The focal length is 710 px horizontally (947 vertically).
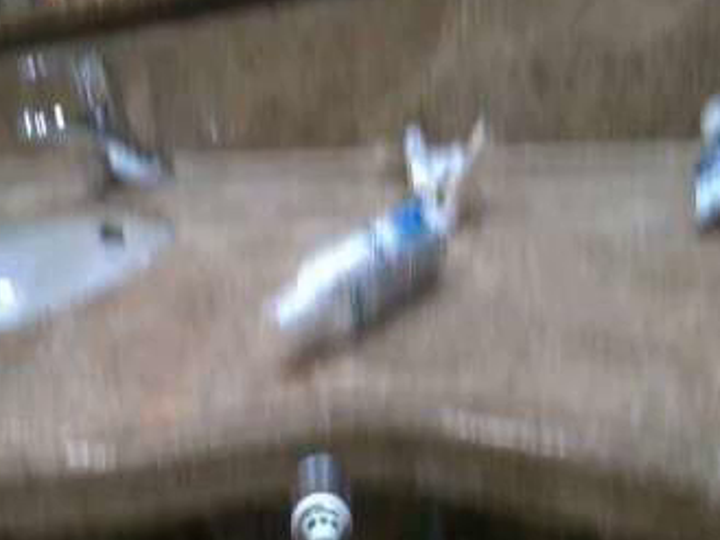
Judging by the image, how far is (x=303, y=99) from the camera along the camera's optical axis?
0.807 meters

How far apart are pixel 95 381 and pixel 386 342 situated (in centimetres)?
18.1

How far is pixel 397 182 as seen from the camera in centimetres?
67.7

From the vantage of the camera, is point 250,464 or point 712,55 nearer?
point 250,464

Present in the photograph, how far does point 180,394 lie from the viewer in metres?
0.396

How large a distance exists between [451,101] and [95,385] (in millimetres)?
429

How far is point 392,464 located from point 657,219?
0.301 meters

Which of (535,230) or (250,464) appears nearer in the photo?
(250,464)

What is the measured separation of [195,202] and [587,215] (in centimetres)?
39.3

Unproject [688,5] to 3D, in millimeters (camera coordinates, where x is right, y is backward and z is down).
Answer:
(257, -608, -155)

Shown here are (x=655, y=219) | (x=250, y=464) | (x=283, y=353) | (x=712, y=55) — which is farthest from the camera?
(x=712, y=55)

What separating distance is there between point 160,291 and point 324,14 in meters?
0.333

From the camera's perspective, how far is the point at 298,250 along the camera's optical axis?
0.568m

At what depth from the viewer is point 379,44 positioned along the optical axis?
0.747 m

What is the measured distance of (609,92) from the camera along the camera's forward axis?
2.137 ft

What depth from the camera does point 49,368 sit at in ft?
1.472

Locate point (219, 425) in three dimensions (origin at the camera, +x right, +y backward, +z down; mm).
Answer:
(-72, -355, 59)

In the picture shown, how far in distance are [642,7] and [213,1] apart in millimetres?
457

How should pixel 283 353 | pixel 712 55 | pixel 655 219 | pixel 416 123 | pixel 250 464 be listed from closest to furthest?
pixel 250 464 → pixel 283 353 → pixel 655 219 → pixel 712 55 → pixel 416 123

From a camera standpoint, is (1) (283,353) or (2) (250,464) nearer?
(2) (250,464)

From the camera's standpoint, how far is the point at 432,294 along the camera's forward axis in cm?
46.3

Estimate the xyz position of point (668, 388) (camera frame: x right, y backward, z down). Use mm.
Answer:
(139, -337, 41)

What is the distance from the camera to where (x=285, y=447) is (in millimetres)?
328
